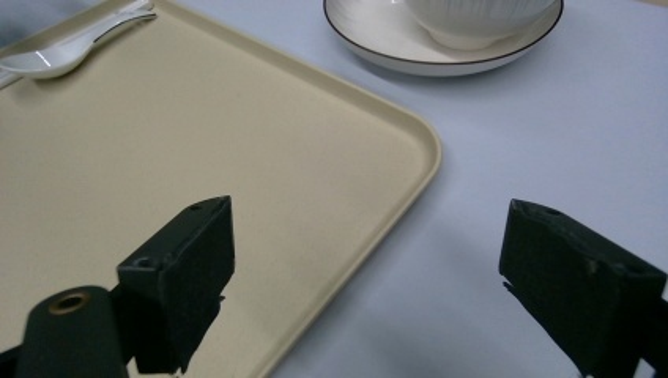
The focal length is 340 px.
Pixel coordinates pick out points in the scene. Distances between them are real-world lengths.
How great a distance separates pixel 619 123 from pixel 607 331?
0.217 metres

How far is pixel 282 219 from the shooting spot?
0.198m

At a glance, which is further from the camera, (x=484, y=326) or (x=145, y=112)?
(x=145, y=112)

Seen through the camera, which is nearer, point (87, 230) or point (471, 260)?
point (471, 260)

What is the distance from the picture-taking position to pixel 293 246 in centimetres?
18.8

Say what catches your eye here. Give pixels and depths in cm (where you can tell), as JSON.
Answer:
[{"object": "white bowl", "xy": [473, 16], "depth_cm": 21.4}, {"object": "dark-rimmed white plate", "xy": [394, 48]}]

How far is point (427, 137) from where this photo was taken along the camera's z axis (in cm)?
21.2

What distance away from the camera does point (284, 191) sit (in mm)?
209

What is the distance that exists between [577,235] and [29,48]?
43.8cm

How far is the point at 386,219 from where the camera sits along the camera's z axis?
19.1 cm

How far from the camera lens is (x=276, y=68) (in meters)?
0.275

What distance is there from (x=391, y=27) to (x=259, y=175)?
0.575 ft

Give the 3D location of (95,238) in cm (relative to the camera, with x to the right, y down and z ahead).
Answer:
(-14.2, 2.9, 20.3)

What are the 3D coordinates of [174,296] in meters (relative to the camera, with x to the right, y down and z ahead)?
(-0.031, 0.021, 0.066)

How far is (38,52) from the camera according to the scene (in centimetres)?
31.3

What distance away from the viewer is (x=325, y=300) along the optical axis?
0.527 ft

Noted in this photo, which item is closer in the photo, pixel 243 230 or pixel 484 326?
pixel 484 326

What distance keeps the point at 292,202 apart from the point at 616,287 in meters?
0.161
